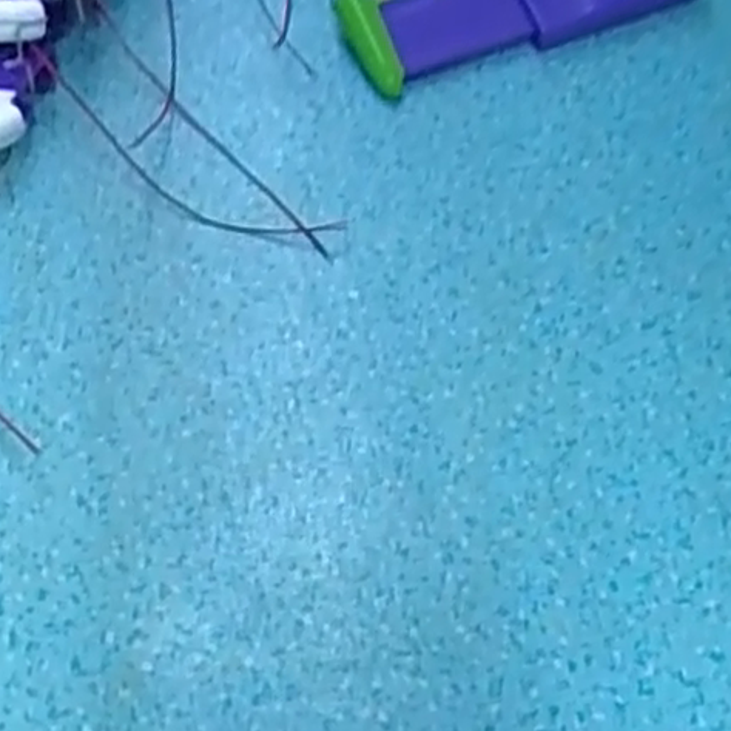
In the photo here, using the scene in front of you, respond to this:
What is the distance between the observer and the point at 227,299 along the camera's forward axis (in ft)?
0.999

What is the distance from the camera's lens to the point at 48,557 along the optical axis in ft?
0.867

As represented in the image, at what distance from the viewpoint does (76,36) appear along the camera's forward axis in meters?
0.358

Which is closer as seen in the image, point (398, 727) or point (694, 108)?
point (398, 727)

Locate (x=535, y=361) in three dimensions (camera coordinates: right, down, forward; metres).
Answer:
(0.045, -0.001, 0.294)

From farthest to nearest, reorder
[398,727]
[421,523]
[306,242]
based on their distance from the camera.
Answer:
[306,242]
[421,523]
[398,727]

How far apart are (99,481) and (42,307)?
0.189ft

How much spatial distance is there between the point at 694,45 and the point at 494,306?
5.06 inches

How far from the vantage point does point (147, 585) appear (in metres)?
0.260

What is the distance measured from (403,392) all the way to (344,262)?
0.046 m

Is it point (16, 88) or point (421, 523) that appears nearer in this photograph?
point (421, 523)

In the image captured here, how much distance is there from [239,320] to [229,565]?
72mm

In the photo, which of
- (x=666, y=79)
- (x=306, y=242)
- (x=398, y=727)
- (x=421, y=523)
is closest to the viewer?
(x=398, y=727)

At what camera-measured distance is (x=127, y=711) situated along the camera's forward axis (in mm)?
245

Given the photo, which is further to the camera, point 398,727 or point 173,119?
point 173,119

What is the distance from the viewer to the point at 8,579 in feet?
0.858

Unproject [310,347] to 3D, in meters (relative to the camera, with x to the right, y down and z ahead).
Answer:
(-0.015, -0.005, 0.295)

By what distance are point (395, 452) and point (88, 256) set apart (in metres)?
0.108

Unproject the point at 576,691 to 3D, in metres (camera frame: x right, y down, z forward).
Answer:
(0.047, 0.073, 0.249)

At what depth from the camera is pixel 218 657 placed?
25.1 centimetres

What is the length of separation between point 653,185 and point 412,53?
3.47 inches

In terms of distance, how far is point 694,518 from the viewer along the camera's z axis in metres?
0.271

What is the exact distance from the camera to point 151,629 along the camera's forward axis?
10.00 inches
